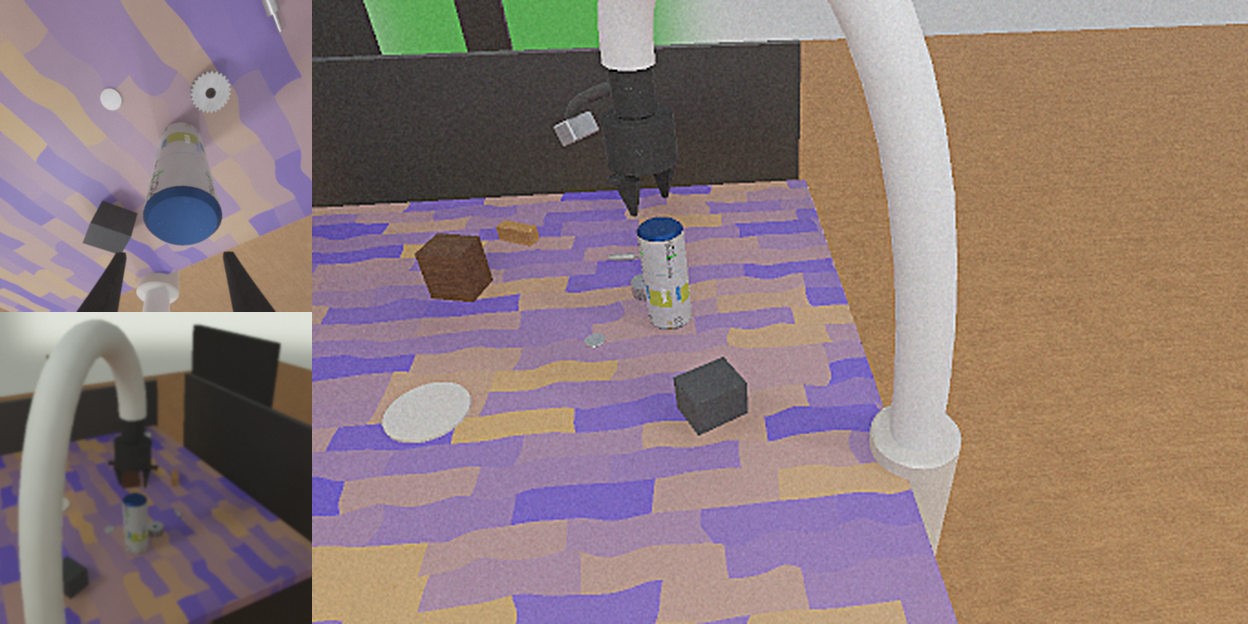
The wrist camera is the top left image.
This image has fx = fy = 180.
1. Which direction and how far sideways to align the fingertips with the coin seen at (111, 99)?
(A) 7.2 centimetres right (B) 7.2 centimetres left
B
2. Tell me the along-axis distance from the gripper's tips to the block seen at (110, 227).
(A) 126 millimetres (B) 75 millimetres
A
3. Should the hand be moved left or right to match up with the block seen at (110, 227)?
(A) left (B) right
A
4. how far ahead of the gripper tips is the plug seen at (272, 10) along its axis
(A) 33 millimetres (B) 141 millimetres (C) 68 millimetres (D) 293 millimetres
B
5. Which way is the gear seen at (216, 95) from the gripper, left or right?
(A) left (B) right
B
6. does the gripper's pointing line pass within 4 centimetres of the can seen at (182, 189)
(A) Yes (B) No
A
